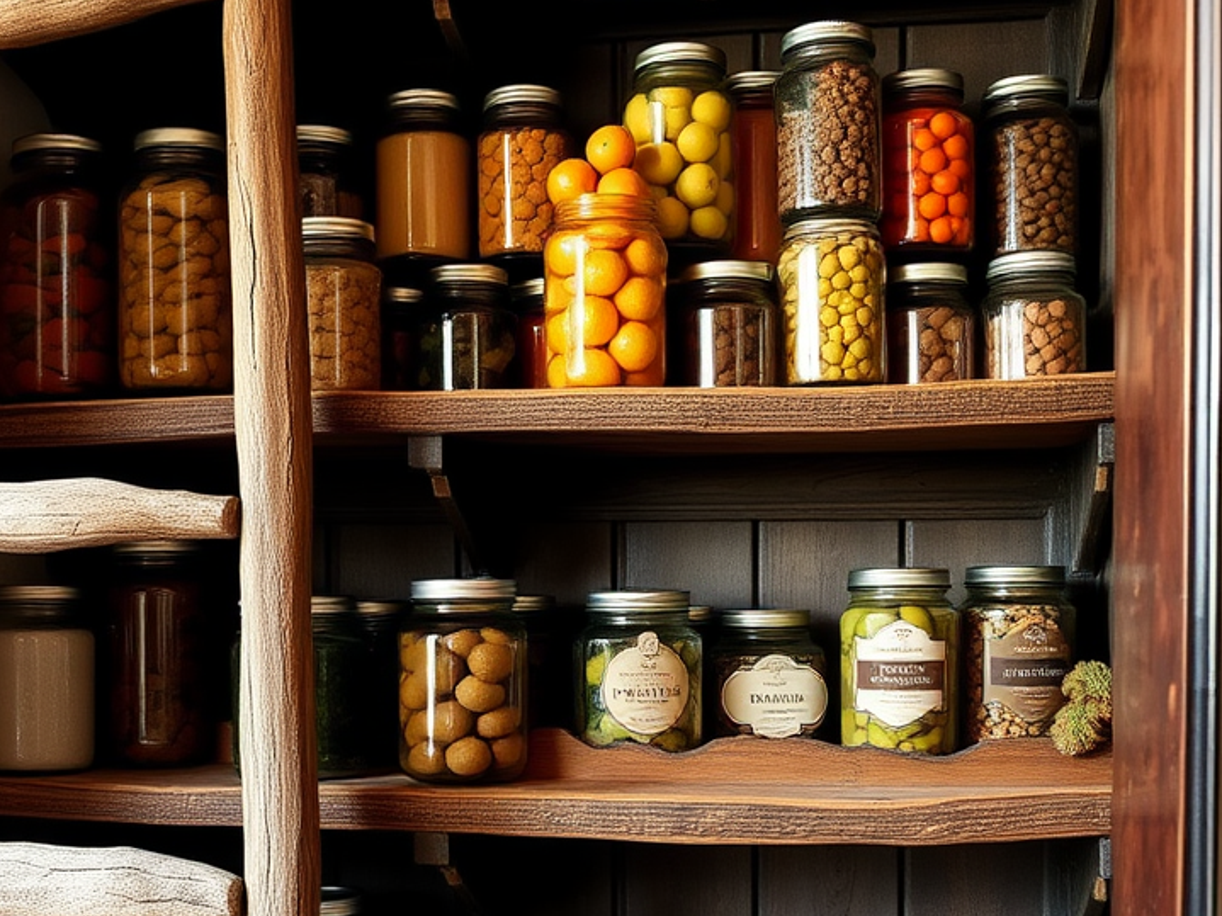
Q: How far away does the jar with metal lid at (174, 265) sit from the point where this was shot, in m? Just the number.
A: 2.021
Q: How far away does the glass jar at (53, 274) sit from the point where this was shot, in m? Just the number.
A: 2.070
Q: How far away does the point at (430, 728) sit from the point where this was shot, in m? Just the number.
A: 1.983
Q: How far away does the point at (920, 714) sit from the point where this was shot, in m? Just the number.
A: 1.980
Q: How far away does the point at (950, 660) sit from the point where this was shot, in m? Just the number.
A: 1.995
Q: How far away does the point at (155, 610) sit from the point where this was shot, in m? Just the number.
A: 2.099
